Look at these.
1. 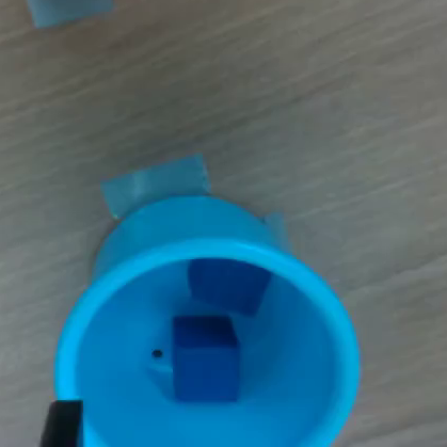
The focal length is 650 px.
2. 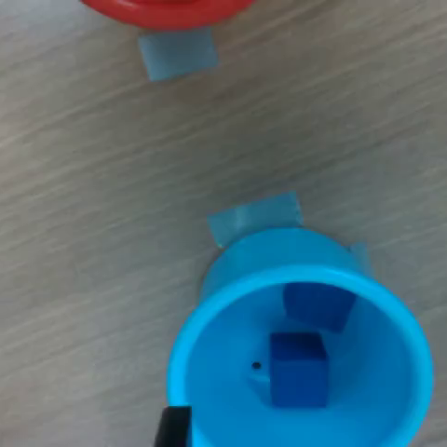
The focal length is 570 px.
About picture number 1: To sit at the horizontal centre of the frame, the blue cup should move left.
